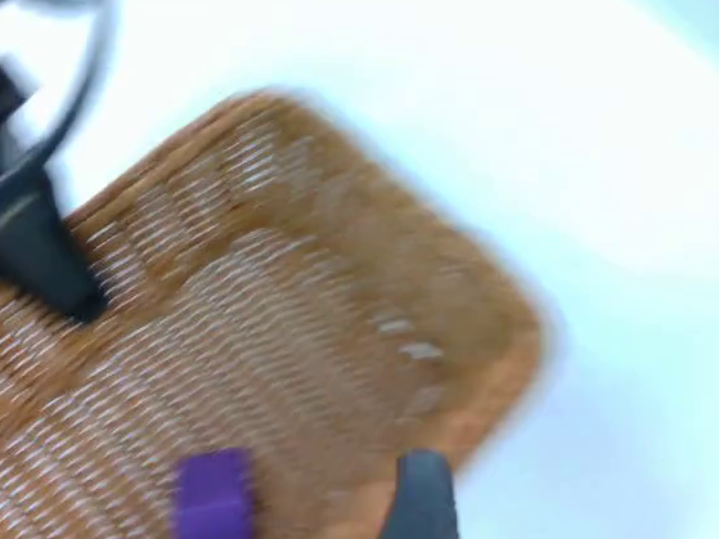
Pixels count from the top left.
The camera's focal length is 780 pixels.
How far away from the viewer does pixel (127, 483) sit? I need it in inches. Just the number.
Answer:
17.8
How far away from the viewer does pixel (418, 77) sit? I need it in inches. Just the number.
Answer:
24.1
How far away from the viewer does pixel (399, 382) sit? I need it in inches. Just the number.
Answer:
18.7
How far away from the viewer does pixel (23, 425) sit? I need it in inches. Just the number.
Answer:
18.4
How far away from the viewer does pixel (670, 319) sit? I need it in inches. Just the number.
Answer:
19.8
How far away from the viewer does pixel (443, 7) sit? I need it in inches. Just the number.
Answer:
25.6
